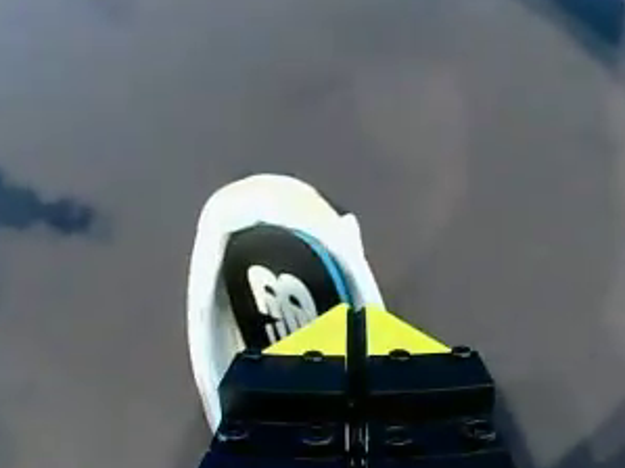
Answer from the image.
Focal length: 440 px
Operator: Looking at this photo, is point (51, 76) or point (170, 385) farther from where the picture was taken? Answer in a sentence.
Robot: Point (51, 76) is further.
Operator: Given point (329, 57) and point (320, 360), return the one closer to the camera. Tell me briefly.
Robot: Closer: point (320, 360)
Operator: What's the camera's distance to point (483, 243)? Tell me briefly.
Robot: Estimated at 278 millimeters.
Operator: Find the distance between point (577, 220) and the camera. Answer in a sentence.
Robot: I'd say 276 millimeters.
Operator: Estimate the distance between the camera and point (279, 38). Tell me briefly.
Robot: 317 millimeters.
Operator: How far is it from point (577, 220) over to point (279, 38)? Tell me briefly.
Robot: Close to 264 millimeters.
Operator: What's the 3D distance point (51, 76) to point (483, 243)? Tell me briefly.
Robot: Looks like 375 millimeters.
